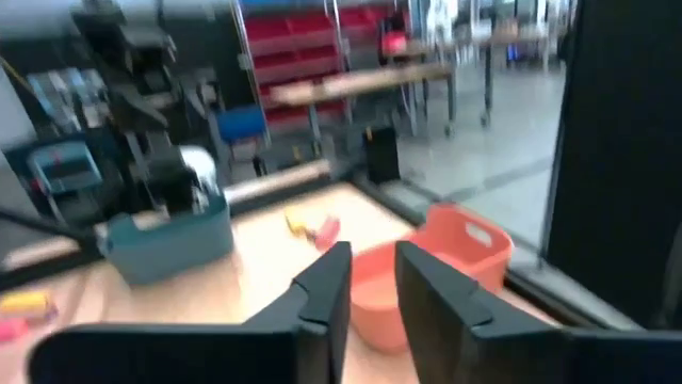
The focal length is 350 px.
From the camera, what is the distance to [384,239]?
58.0cm

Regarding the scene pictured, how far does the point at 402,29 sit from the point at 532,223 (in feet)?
10.93

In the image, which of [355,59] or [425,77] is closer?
[425,77]

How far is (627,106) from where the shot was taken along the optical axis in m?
1.03

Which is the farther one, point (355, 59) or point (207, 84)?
point (355, 59)

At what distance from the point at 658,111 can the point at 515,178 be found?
168.6cm

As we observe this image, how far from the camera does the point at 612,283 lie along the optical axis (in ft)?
3.94

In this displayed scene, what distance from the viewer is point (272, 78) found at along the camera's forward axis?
407.9 centimetres

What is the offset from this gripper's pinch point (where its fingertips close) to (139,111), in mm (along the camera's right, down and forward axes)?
(-259, -118, 309)

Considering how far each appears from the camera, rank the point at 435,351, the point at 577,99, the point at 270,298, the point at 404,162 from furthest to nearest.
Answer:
the point at 404,162, the point at 577,99, the point at 270,298, the point at 435,351

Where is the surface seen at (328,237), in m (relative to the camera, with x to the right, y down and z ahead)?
(-0.023, 0.077, 0.598)

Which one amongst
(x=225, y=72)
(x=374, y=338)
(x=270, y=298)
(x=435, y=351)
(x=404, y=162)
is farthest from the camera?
(x=225, y=72)

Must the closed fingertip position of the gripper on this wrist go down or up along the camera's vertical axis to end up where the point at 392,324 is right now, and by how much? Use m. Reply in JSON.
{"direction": "down", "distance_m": 0.113}

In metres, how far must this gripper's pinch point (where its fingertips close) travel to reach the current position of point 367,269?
0.37

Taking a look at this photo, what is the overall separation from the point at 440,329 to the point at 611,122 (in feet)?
4.43

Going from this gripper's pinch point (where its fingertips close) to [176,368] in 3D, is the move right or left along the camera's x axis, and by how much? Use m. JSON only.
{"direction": "left", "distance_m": 0.028}

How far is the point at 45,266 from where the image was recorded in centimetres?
63.5

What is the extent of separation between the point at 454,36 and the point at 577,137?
2672 mm

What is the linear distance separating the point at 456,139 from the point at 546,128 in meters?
0.88

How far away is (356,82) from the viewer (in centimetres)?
342.9

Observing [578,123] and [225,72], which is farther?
[225,72]

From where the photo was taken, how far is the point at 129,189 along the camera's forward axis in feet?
8.26

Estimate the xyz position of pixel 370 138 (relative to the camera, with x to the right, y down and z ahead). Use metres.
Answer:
(0.216, -0.421, 2.642)

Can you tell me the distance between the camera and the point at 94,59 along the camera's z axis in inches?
18.22

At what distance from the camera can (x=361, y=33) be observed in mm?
4385

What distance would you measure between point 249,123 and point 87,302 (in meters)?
3.31

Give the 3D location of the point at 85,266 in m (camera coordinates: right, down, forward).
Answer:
(-0.481, 0.137, 0.639)
